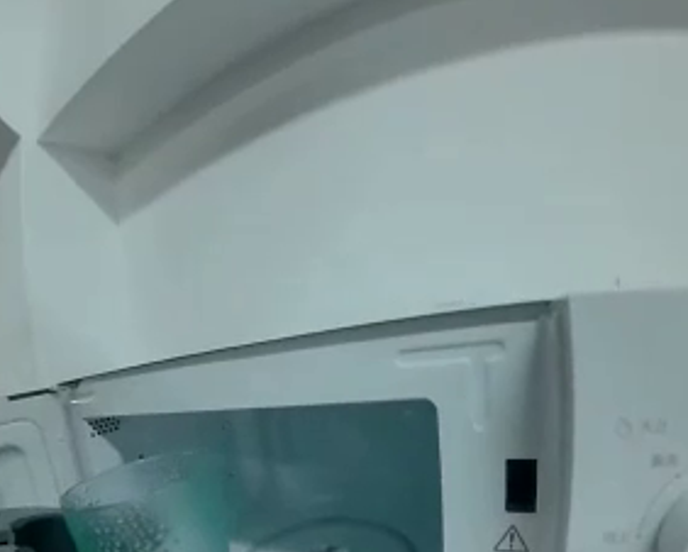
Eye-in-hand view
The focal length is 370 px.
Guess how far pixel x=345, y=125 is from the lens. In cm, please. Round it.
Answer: 50cm.
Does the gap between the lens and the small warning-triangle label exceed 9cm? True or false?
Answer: True.
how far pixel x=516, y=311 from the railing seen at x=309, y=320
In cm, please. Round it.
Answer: Not in this picture.
